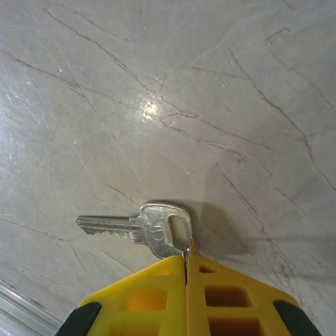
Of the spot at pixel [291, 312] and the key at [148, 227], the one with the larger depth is the key at [148, 227].
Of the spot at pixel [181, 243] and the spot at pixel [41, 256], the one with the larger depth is the spot at pixel [41, 256].
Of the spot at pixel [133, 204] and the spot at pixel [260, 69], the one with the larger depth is the spot at pixel [133, 204].
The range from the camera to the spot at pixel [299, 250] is 3.3 inches.
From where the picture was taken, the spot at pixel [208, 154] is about 3.1 inches away.
